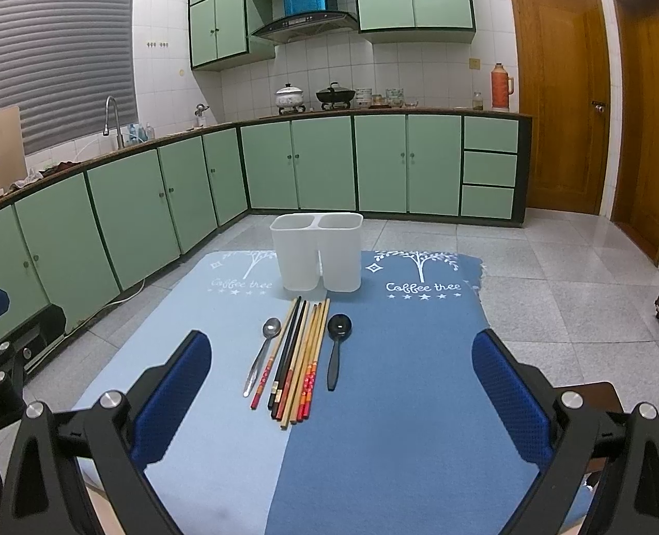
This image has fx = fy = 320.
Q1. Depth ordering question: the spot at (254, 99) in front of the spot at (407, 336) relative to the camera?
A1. no

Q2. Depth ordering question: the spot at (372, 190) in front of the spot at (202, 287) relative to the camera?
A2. no

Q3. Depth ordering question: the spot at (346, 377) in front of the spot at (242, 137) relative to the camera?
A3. yes

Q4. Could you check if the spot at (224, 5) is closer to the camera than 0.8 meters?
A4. no

